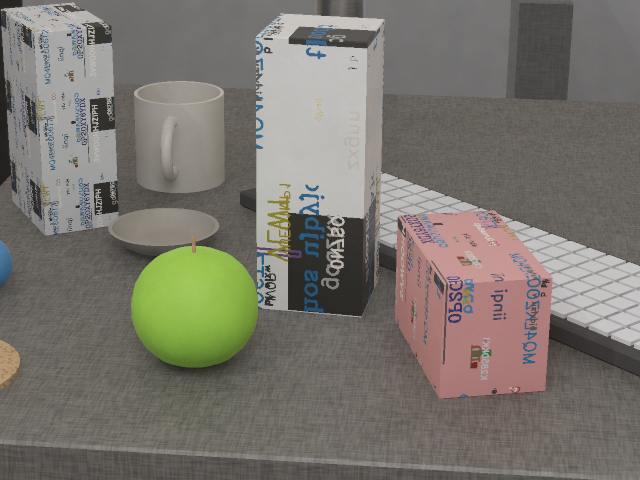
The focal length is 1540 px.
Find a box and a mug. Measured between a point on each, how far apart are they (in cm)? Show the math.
Box: at (318, 163), depth ≈ 103.9 cm
Mug: at (179, 136), depth ≈ 130.2 cm
Difference in the image plane ≈ 12.3 cm
Depth difference = 130.2 − 103.9 = 26.3 cm
Total distance = √(difference in the image plane² + depth difference²) = √(12.3² + 26.3²) = 29.0 cm
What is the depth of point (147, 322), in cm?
96.5
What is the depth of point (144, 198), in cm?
130.6
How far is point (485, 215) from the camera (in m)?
1.043
